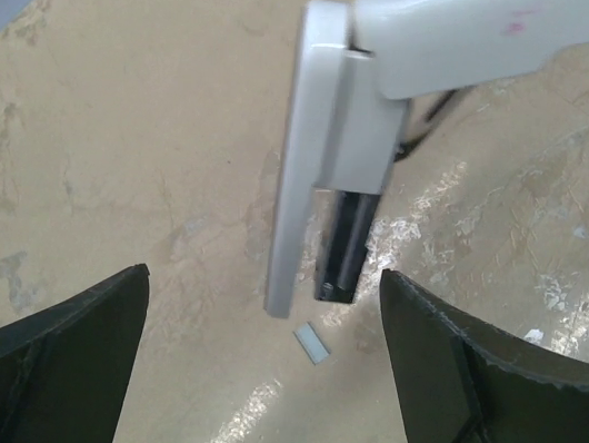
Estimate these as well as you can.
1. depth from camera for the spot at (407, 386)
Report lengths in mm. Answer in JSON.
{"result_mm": 117}
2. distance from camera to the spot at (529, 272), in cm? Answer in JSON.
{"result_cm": 29.1}
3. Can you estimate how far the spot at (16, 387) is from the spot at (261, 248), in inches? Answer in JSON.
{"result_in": 10.2}
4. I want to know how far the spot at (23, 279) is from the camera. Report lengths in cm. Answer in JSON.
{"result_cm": 36.6}
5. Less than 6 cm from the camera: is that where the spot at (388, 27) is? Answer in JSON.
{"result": false}
